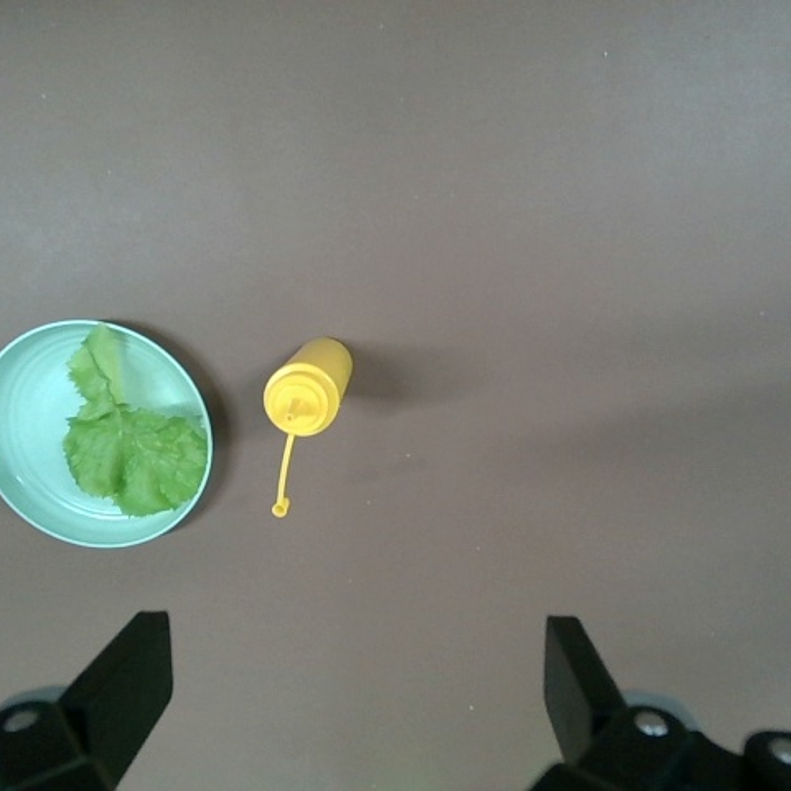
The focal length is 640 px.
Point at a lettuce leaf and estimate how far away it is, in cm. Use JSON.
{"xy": [135, 457], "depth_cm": 54.3}
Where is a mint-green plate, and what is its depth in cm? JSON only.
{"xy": [27, 402], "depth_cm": 54.3}
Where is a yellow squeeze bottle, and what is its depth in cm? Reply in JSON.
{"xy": [305, 391], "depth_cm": 39.6}
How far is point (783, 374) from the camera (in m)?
0.542
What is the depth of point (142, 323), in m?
0.535
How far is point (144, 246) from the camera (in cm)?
52.0
